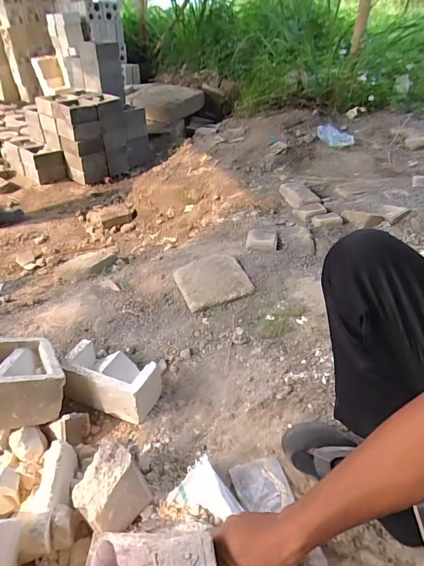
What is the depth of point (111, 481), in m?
0.614
